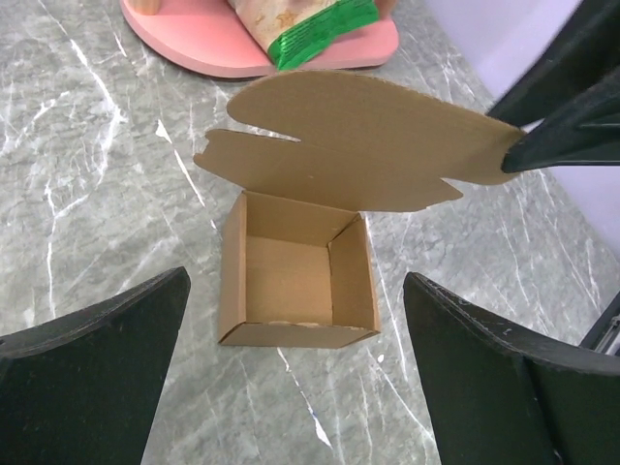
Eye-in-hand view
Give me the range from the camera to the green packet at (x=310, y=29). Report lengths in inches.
16.2 in

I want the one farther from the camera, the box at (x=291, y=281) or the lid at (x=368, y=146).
the box

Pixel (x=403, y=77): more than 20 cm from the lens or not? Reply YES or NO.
YES

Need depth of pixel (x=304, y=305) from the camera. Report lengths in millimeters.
341 mm

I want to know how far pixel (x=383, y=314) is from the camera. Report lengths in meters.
0.373 m

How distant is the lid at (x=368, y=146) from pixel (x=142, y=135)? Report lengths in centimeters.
23.7 cm

